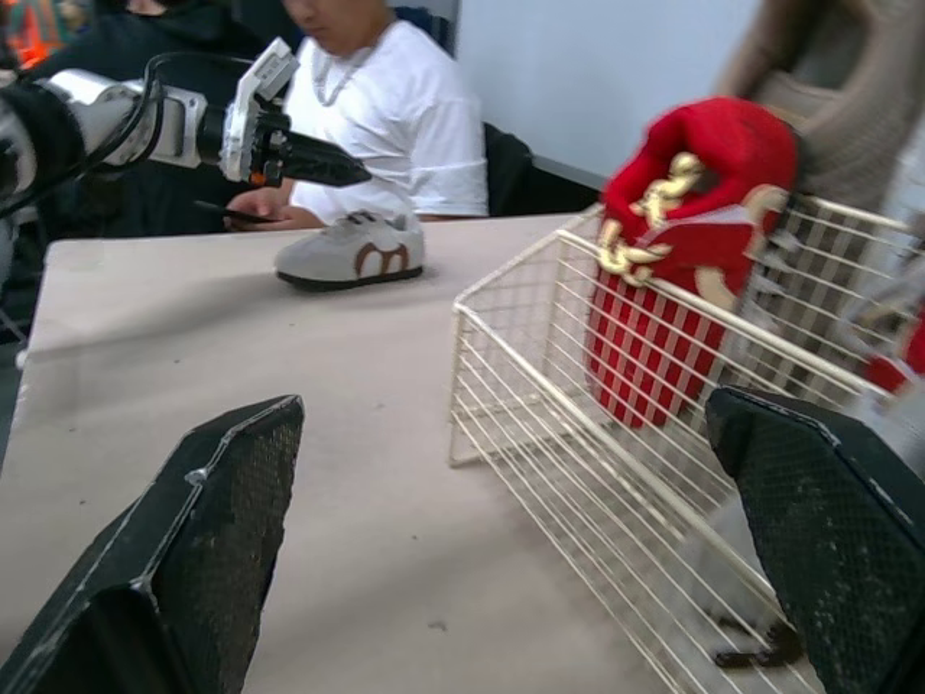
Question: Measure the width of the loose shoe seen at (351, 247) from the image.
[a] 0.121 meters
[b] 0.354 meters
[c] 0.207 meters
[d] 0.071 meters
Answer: [d] 0.071 meters

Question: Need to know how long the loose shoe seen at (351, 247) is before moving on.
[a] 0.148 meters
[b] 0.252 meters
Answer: [a] 0.148 meters

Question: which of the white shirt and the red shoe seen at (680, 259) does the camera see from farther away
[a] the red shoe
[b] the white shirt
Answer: [b] the white shirt

